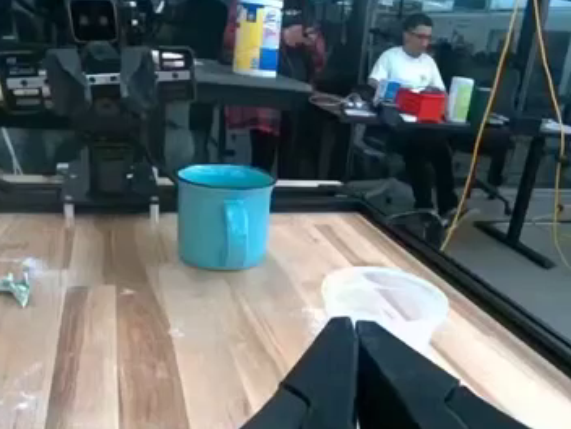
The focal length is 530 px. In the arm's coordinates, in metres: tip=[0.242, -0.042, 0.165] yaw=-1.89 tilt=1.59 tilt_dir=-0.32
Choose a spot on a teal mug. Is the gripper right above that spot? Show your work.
Teal mug: at (224, 190)
Spot straight below the gripper: below the image
Error right in the image ≈ -0.090 m
Error up in the image ≈ 0.423 m
Image right, in the arm's axes = (cos(yaw), sin(yaw)) = (cos(-1.89), sin(-1.89)) = (-0.314, -0.949)
Image up, in the arm's axes = (-sin(yaw), cos(yaw)) = (0.949, -0.314)
Move = error right · image right + error up · image up = -0.090 · (-0.314, -0.949) + 0.423 · (0.949, -0.314) = (0.430, -0.047) m
Goal = tip + move = (0.242, -0.042) + (0.430, -0.047) = (0.672, -0.089) m
Distance to move = √(0.430² + (-0.047)²) = 0.433 m
Lined up (within 0.02 m)? 0.433 ≥ 0.02, so no
